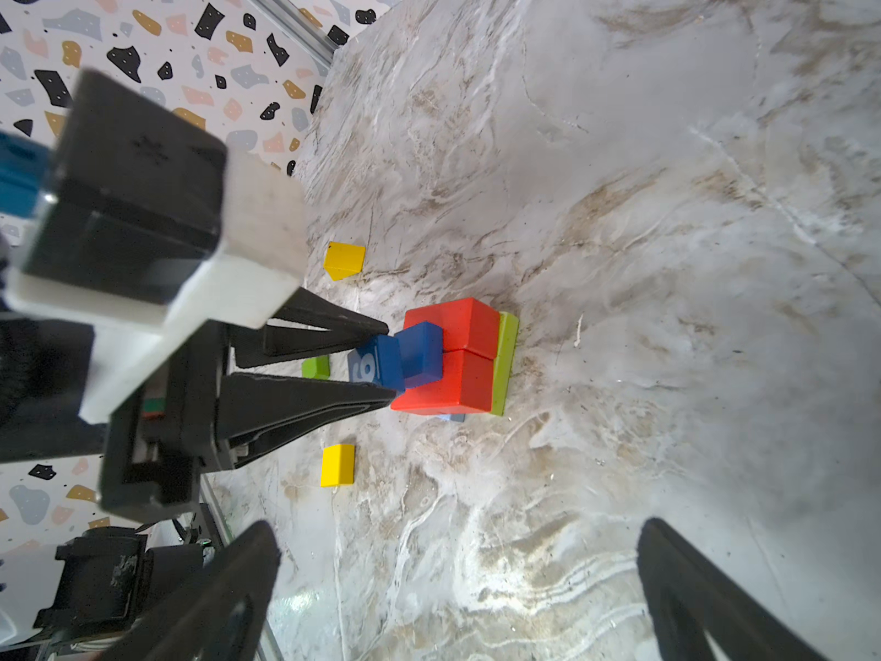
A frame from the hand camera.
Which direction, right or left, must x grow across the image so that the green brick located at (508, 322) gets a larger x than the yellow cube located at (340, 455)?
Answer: right
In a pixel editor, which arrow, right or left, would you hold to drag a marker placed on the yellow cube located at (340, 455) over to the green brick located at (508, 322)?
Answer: right
